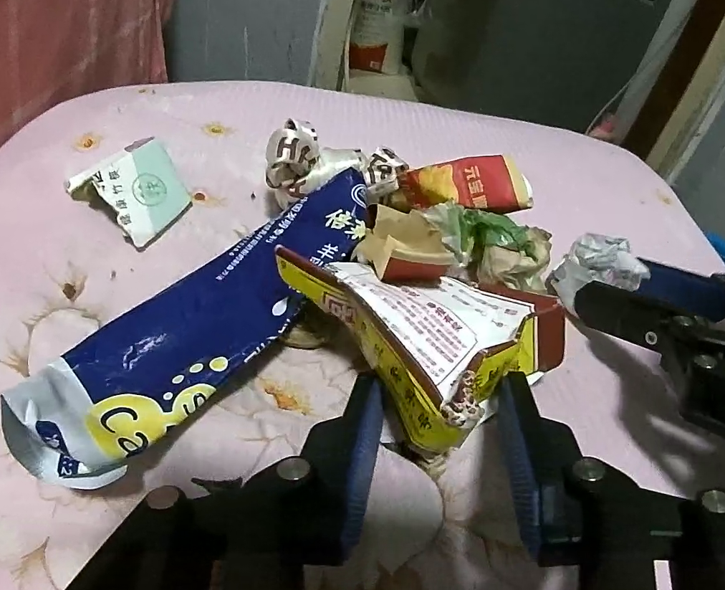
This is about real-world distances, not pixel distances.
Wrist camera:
> Report the point-to-point distance between the spot at pixel (391, 215) and the spot at pixel (190, 370).
Roughly 8.4 cm in a straight line.
> Report the point-to-point distance between the spot at pixel (522, 420) and the spot at pixel (519, 115).
Roughly 114.8 cm in a straight line.
> Report the point-to-point distance between the spot at pixel (258, 381) and the spot at pixel (386, 259).
Roughly 5.3 cm in a straight line.
> Give the depth of the spot at pixel (258, 381) relative to the camera.
The camera is 12.7 cm from the spot at pixel (258, 381).
> When you look at this picture and think about how far things are from the camera, which would you say is nearer, the spot at pixel (396, 302) or the spot at pixel (391, 215)?
The spot at pixel (396, 302) is closest.
> the depth at the spot at pixel (190, 370)?
Roughly 11.4 cm.
> Please tell me the depth of the spot at pixel (386, 259) as seen from the camera.
Estimated at 13.3 cm.
> Say which is more distant from the camera: the spot at pixel (519, 115) or the spot at pixel (522, 420).
the spot at pixel (519, 115)
